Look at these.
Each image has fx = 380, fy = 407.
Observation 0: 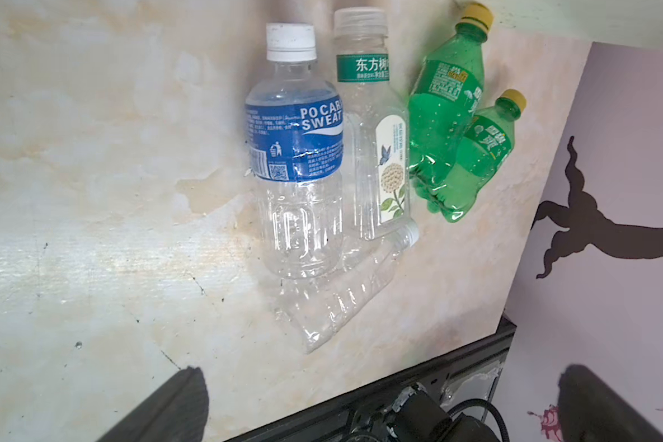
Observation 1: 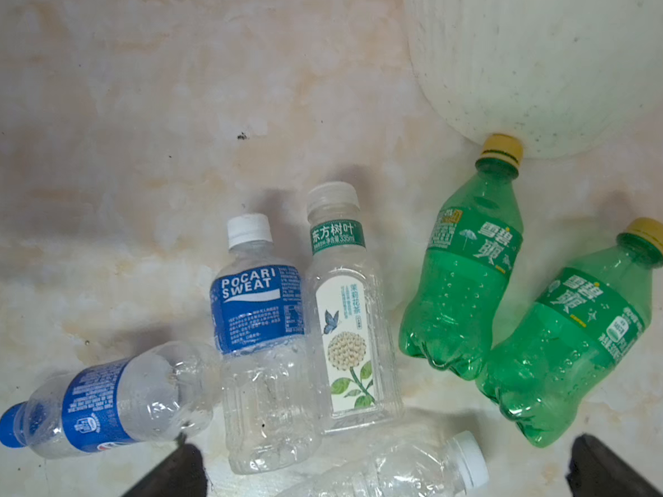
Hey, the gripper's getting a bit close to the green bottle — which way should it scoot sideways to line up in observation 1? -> right
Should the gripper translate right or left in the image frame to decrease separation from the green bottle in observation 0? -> right
